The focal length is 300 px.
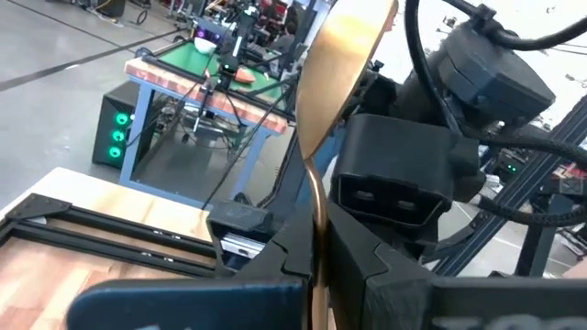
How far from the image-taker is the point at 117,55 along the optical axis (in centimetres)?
391.7

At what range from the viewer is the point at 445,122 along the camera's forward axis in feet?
0.597

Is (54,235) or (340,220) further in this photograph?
(54,235)

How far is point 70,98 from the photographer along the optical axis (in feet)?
8.299

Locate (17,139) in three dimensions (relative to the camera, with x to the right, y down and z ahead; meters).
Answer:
(-1.764, -0.178, 1.864)

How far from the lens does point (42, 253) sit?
0.451m

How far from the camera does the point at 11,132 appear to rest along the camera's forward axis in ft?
6.221

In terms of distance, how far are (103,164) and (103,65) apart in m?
2.121

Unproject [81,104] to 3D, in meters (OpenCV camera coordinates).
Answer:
(-1.854, -0.551, 2.536)

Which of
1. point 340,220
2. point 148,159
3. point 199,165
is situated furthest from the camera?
point 199,165

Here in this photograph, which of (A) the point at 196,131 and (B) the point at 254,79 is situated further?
(A) the point at 196,131

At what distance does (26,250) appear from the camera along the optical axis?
44.4 cm

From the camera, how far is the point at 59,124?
2173mm

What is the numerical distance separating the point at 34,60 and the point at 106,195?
10.312ft

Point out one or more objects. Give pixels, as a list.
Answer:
- gold spoon (341, 82)

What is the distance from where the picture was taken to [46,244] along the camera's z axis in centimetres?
46.5

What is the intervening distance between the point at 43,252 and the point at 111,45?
168.02 inches

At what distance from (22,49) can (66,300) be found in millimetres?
3585
